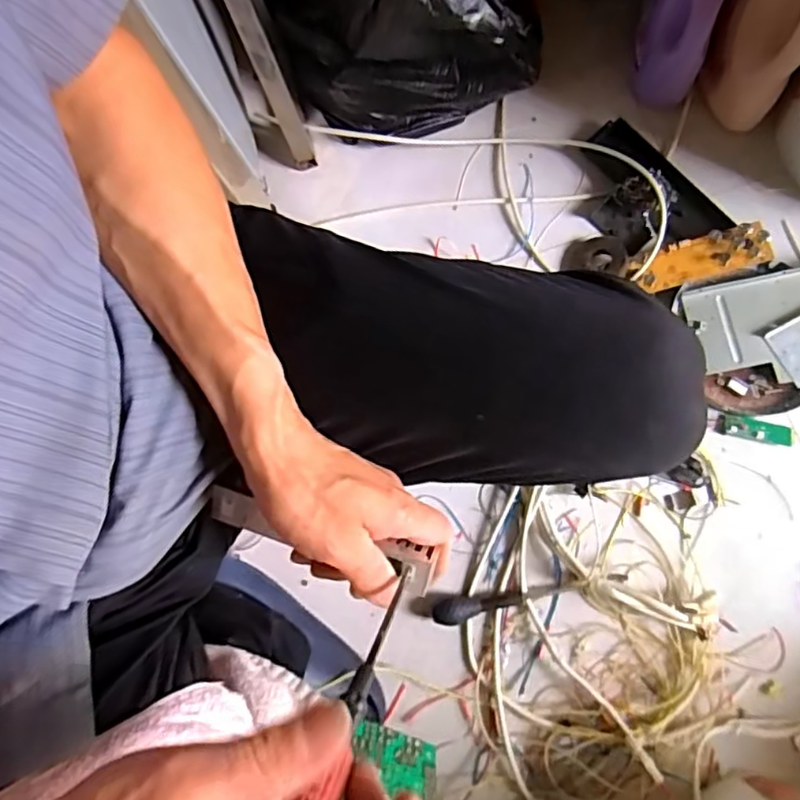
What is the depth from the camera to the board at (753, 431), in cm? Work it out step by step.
Edges: (714, 421), (792, 437)
Real span across the line of sight ≈ 9.7 cm
Span in the image = √((792 - 714)² + (437 - 421)²) = 80 px
Focal length ≈ 630 px
Distance from the camera = focal length × real span / span in the image = 630 × 9.7 / 80 = 76.4 cm
